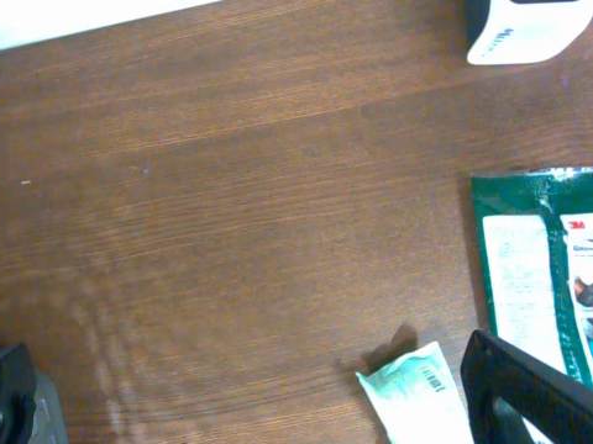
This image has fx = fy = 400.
Say the depth of the barcode. Answer in centimeters.
=> 34.4 cm
Along the gripper frame's vertical axis, how far is the barcode from where the gripper points in centimeters?
=> down: 19.9 cm
can u tell if the barcode is left or right of gripper
=> right
